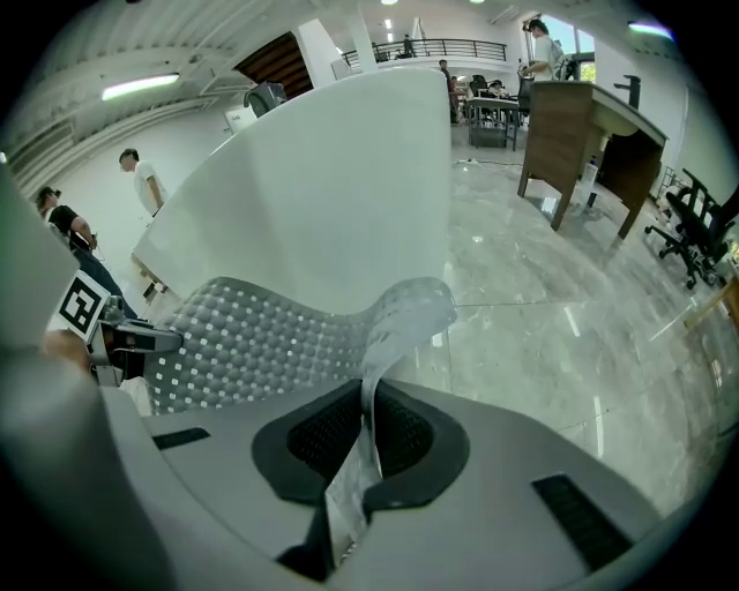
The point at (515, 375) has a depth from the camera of 35.2 centimetres.
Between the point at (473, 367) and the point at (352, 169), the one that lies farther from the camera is the point at (473, 367).
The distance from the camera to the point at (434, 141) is 18.2 centimetres.
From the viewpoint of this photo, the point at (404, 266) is 36.7 centimetres away.
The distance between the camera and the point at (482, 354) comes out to 41.6 centimetres.
